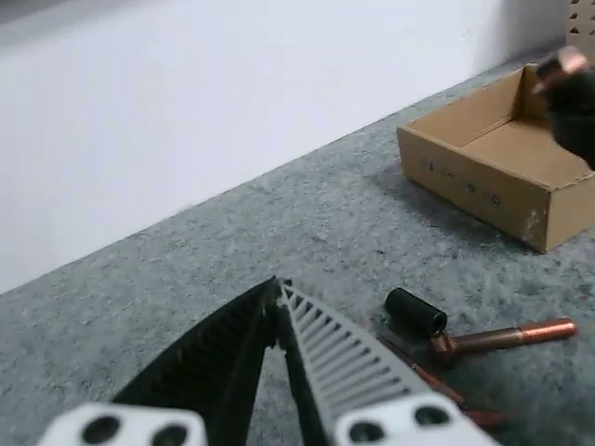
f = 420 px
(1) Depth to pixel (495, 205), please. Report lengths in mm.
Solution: 283 mm
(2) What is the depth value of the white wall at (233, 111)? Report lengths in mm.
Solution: 438 mm
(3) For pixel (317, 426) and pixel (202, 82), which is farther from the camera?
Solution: pixel (202, 82)
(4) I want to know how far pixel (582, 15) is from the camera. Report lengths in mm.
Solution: 438 mm
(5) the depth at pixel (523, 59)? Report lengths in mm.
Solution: 526 mm
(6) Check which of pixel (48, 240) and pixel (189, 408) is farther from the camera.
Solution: pixel (48, 240)
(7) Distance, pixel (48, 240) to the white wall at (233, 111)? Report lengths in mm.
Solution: 227 mm
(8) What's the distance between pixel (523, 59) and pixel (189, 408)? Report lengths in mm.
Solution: 590 mm
